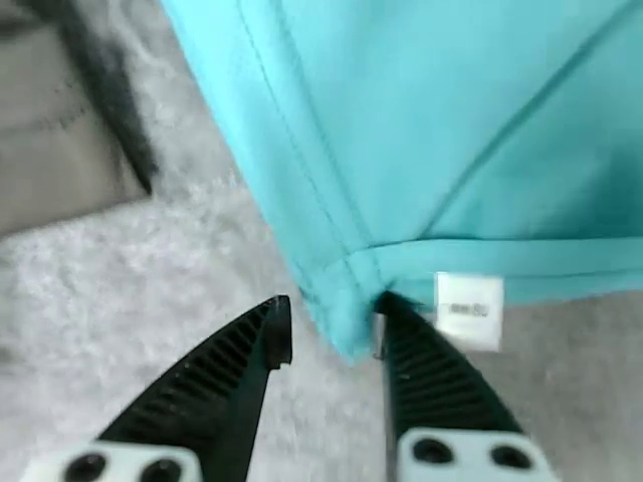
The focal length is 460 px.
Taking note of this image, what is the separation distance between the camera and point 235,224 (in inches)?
5.08

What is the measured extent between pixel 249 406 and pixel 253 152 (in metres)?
0.060

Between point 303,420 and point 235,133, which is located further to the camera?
point 303,420

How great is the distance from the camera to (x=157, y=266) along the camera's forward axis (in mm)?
136

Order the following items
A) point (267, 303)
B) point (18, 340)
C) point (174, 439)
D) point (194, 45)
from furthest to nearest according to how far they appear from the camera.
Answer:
1. point (18, 340)
2. point (267, 303)
3. point (194, 45)
4. point (174, 439)

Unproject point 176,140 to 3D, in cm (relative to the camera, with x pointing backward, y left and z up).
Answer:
(-11.8, 3.4, 2.4)

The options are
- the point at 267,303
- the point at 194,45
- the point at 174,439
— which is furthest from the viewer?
the point at 267,303

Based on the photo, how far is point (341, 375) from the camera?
6.15 inches

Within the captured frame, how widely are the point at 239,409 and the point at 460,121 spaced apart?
0.275 feet

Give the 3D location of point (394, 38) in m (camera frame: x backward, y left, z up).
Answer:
(-0.104, -0.019, 0.044)

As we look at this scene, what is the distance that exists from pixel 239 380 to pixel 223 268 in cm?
4.7

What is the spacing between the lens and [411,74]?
0.108m

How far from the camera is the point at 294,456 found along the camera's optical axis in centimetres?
17.6

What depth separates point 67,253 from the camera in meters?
0.134

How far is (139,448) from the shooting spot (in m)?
0.075

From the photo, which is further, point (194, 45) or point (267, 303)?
point (267, 303)

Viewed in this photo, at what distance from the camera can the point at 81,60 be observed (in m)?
0.109

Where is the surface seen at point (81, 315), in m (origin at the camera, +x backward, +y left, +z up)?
(-0.145, 0.072, -0.026)

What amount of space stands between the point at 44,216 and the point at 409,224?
96 millimetres

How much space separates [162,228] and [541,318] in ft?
0.389

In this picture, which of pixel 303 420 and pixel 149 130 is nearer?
pixel 149 130

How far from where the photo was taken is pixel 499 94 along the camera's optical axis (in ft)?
0.360

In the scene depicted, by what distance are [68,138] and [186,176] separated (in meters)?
0.029
